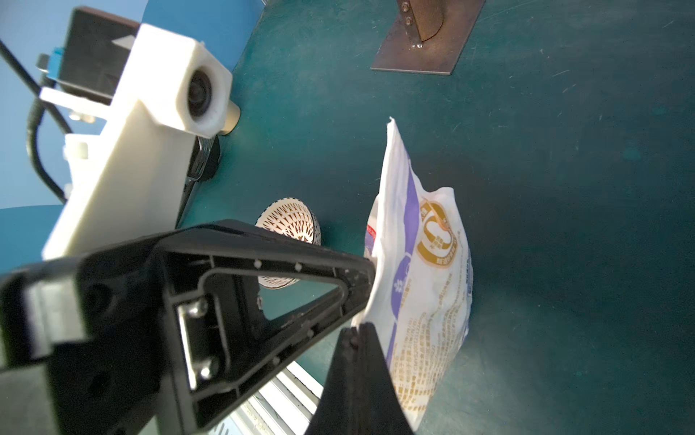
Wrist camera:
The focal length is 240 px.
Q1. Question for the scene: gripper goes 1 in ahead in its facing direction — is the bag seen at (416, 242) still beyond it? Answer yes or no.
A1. yes

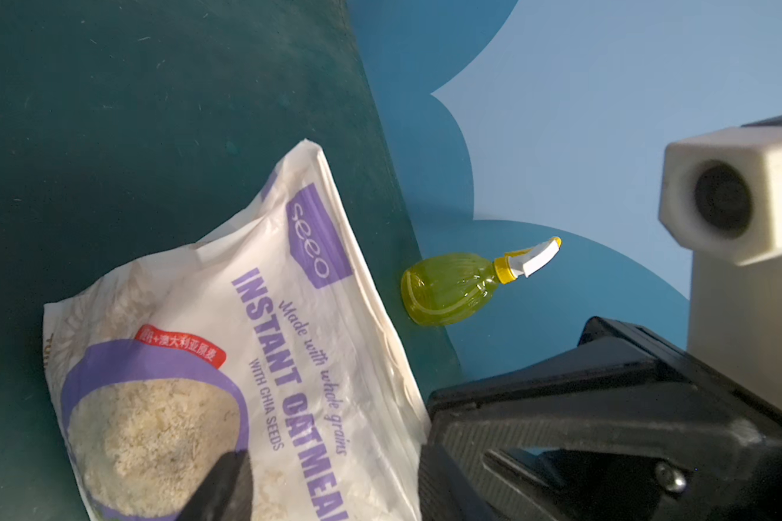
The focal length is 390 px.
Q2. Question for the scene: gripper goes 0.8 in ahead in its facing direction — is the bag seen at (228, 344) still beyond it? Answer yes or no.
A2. yes

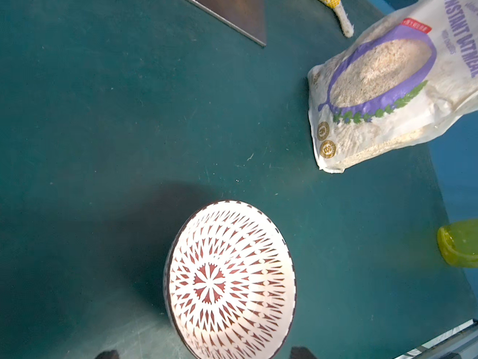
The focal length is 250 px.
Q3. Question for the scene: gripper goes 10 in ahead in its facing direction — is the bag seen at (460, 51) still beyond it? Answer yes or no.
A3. no

